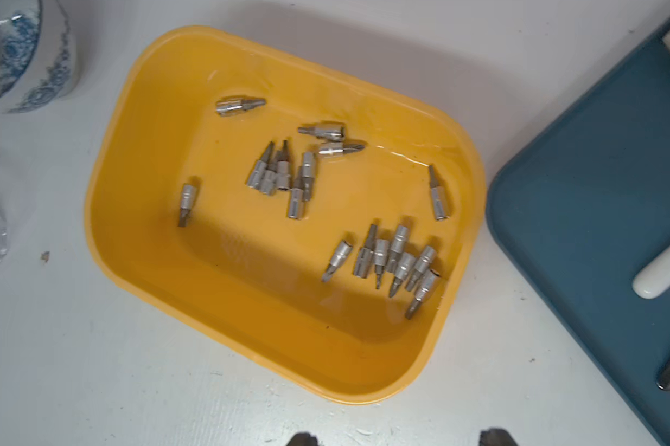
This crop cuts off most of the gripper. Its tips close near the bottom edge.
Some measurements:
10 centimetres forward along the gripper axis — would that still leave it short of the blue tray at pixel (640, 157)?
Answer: Yes.
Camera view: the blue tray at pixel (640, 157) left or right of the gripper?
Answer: Should be right.
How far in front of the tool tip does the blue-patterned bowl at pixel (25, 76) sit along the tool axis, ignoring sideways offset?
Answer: Still 24.1 centimetres.
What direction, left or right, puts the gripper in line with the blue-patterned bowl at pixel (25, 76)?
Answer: Left, no doubt.
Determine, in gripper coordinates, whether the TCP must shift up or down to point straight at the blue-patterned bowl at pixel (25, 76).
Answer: You'd move up.
